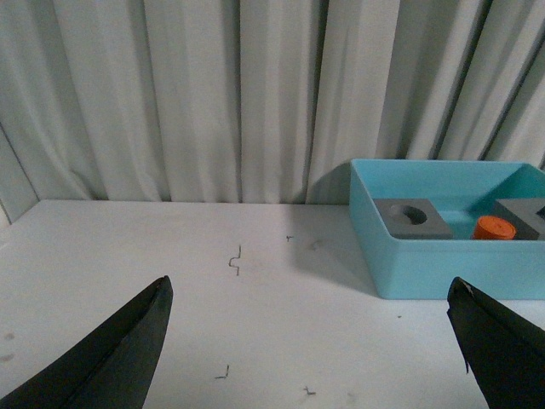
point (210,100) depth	53.4 cm
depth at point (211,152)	58.8 cm
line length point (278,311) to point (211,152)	29.9 cm
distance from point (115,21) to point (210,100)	16.5 cm
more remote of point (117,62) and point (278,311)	point (117,62)
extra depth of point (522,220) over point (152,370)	37.7 cm
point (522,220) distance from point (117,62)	62.0 cm
